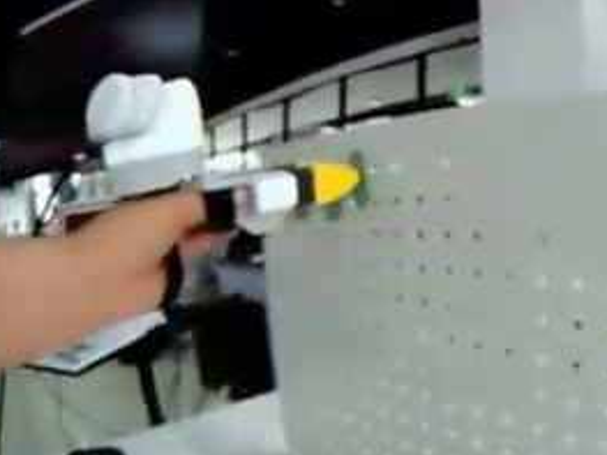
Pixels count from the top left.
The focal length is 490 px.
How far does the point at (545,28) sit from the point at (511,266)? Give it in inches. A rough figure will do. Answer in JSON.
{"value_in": 107}
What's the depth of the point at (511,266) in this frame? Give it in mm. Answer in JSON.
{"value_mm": 292}
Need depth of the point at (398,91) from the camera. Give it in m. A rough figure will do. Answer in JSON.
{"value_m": 4.39}
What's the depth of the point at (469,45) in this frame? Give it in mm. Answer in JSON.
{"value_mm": 3695}
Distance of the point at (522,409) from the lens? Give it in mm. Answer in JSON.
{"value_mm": 286}
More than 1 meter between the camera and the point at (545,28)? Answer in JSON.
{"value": true}
